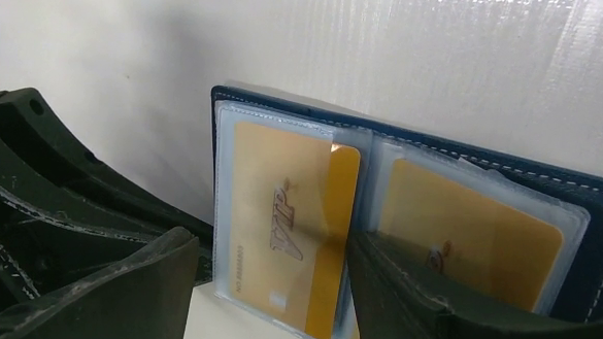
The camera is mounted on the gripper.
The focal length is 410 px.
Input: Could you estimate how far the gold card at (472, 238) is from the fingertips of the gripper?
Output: Looks like 6.7 cm.
